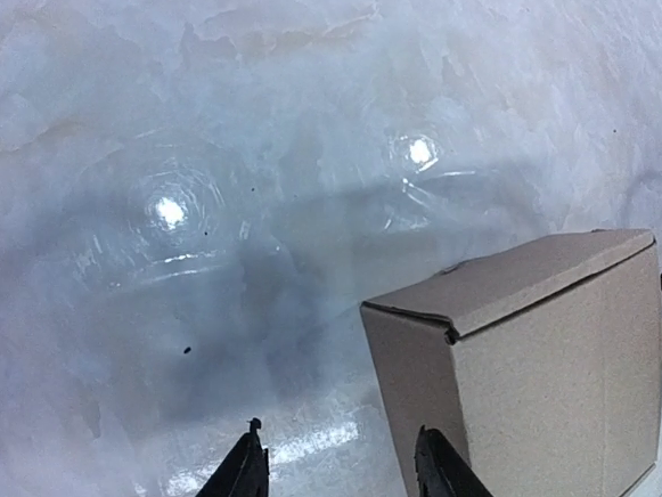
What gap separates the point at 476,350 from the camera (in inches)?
3.60

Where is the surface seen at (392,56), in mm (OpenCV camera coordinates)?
(26, -80, 154)

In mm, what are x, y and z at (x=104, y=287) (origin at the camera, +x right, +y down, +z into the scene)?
(-77, 13, 122)

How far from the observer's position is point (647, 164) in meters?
0.208

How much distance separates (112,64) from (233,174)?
0.211 ft

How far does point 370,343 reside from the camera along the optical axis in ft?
0.477

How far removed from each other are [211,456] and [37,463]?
0.236 feet

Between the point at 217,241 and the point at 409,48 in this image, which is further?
the point at 409,48

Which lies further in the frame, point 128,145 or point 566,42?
point 566,42

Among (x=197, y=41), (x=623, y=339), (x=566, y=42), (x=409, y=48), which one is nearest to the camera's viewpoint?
(x=623, y=339)

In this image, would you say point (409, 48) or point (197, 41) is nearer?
point (197, 41)

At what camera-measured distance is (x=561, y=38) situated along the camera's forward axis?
0.614 ft

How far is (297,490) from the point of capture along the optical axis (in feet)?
0.453

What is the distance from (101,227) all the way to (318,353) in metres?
0.089

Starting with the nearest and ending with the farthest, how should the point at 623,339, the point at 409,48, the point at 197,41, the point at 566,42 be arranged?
the point at 623,339 < the point at 197,41 < the point at 409,48 < the point at 566,42

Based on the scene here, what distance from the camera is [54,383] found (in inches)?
4.50

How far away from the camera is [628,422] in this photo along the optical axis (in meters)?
0.111

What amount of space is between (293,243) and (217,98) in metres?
0.059

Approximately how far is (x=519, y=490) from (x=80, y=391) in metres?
0.148

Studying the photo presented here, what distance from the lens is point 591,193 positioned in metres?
0.187

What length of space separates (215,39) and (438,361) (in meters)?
0.134

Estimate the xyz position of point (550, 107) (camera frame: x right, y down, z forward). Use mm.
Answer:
(115, -74, 180)

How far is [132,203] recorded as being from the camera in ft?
0.411
